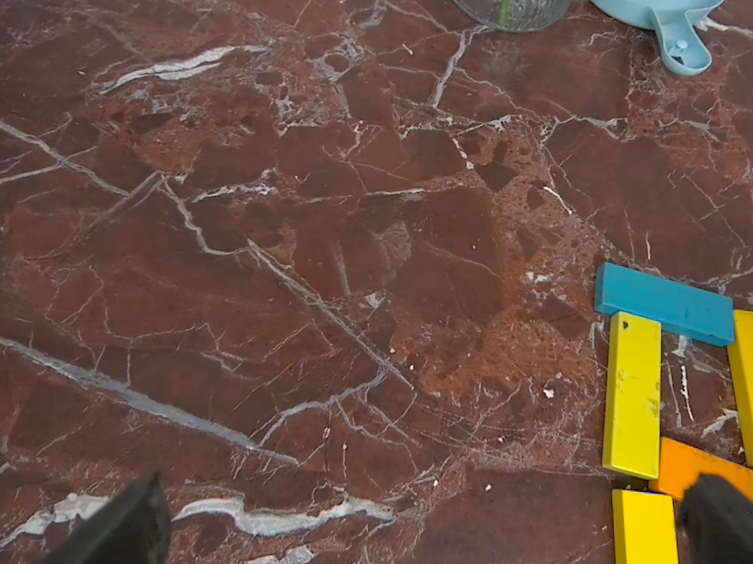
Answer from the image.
how much left or right till im lined up with the teal blue block seen at column 688, row 311
Report lengths in m. A rough figure will do. Answer: 0.18 m to the right
Which direction and how far sideways to align the fingertips with the yellow side block seen at column 632, row 400 in m? A rough figure will do. Answer: 0.13 m to the right
would 0.4 m of forward travel leave the gripper short of the teal blue block seen at column 688, row 311 Answer: nope
